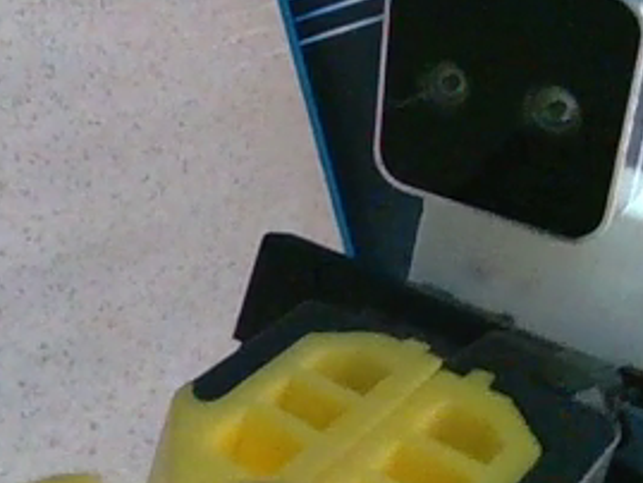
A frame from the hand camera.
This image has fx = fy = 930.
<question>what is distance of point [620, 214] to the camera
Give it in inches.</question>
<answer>Approximately 6.4 in.</answer>
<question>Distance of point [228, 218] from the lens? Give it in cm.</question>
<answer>Approximately 54.3 cm.</answer>
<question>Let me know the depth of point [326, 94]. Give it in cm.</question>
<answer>Approximately 71.9 cm.</answer>
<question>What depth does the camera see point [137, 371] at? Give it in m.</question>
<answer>Approximately 0.428 m.</answer>
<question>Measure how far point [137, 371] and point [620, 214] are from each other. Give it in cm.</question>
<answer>Approximately 30.5 cm.</answer>
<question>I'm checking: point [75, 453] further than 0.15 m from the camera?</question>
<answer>Yes.</answer>
